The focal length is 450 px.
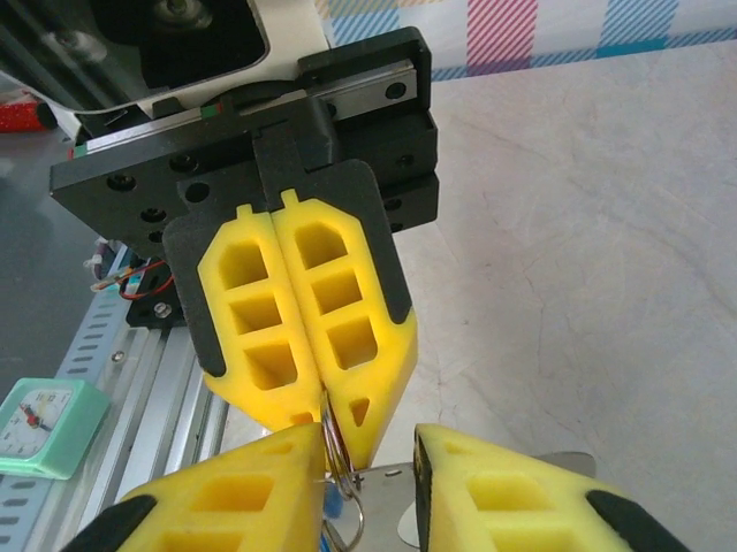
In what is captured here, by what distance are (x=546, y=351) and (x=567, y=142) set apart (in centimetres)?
25.4

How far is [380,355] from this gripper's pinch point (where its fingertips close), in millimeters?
19

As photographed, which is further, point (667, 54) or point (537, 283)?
point (667, 54)

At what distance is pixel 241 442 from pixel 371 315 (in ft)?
0.799

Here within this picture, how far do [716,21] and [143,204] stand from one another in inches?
29.97

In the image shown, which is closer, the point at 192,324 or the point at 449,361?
the point at 192,324

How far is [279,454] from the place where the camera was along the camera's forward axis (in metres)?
0.076

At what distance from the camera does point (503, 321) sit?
335 millimetres

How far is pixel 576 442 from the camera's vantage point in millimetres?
271

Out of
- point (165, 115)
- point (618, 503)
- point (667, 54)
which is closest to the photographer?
point (618, 503)

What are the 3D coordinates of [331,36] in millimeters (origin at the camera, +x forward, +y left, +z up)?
(593, 42, 318)

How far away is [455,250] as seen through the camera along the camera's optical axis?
1.273 ft

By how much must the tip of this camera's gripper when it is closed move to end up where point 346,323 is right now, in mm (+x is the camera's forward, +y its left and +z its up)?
(9, 5, 25)

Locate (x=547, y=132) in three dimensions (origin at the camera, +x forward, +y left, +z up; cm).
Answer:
(47.6, -19.5, 15.3)

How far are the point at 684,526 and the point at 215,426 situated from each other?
11.28 inches

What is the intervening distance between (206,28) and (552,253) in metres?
0.340

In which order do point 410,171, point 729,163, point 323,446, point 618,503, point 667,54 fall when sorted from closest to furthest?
point 618,503 < point 323,446 < point 410,171 < point 729,163 < point 667,54

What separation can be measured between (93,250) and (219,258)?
432 millimetres

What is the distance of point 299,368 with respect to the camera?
0.101m

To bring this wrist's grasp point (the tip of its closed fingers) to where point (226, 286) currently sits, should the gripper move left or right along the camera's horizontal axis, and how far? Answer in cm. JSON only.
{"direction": "left", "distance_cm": 3.3}

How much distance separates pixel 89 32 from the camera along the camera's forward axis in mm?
78

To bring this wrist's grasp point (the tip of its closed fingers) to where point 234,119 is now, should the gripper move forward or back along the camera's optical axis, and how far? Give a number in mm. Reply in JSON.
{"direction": "forward", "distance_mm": 22}

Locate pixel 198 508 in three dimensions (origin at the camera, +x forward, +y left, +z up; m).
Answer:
(0.063, 0.023, -0.032)

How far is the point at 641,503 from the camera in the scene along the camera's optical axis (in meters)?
0.246

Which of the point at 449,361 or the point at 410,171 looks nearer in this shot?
the point at 410,171

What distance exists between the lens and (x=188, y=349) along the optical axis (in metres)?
0.363

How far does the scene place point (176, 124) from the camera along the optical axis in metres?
0.116
